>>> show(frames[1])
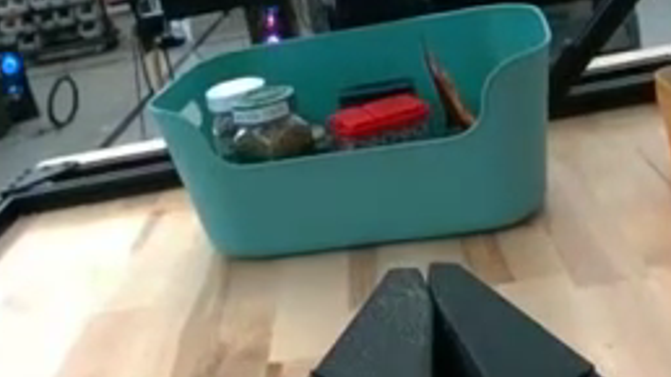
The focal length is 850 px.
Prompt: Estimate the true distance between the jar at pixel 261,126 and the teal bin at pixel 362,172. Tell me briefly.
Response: Best guess: 81 millimeters.

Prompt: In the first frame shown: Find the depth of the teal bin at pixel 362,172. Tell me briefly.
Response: About 540 millimeters from the camera.

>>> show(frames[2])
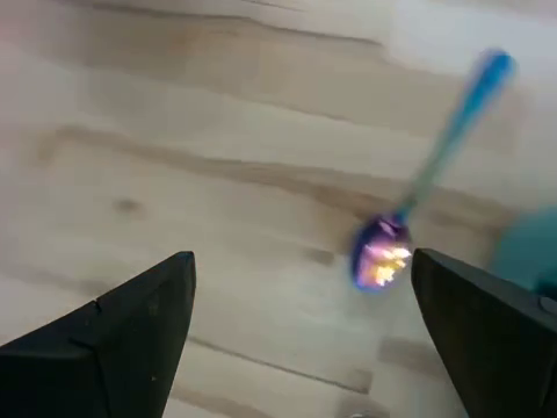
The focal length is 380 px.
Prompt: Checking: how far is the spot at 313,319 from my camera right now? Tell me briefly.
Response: I'd say 265 millimeters.

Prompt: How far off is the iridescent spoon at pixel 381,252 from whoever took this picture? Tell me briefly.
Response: That's 246 millimeters.

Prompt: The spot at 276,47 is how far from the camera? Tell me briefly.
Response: Around 269 millimeters.

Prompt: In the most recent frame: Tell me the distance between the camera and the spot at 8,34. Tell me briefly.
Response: 293 millimeters from the camera.

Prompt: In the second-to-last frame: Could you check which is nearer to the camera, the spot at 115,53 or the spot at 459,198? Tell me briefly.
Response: Should be the spot at 459,198.

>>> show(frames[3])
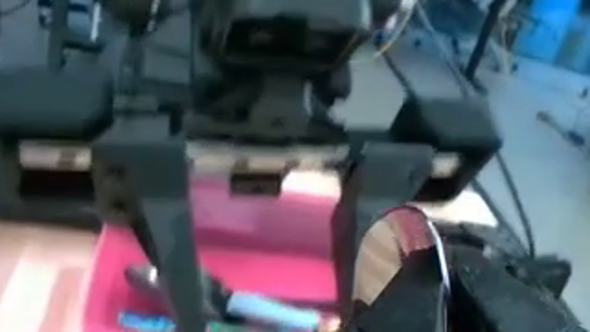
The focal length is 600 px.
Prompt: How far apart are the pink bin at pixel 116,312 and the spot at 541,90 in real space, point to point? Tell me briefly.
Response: My estimate is 4988 millimeters.

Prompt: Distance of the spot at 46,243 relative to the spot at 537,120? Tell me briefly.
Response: Straight line: 4176 millimeters.

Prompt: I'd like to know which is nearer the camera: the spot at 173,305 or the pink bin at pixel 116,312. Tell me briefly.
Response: Looks like the spot at 173,305.

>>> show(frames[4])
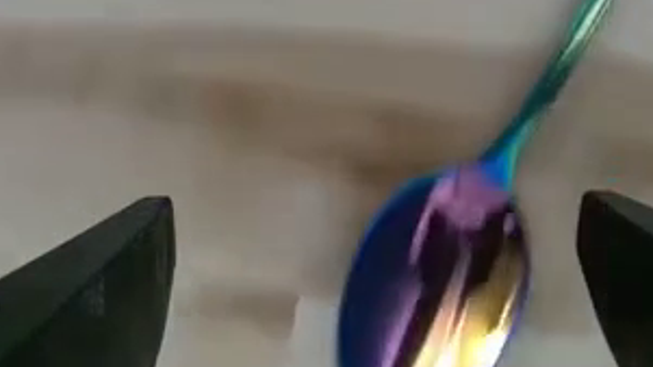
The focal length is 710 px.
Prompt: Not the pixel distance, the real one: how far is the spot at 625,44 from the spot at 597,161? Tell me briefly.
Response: The distance is about 25 millimeters.

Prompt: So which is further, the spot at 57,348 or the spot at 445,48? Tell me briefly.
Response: The spot at 445,48 is further away.

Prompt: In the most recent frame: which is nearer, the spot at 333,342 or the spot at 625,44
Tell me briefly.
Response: Closer: the spot at 625,44

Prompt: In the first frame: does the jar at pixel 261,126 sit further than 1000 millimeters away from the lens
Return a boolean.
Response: false

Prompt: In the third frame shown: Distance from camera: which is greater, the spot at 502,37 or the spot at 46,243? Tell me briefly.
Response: Looks like the spot at 502,37.

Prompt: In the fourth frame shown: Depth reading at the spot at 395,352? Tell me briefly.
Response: 146 millimeters, roughly.

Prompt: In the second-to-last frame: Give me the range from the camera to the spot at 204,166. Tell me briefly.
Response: 231 millimeters from the camera.

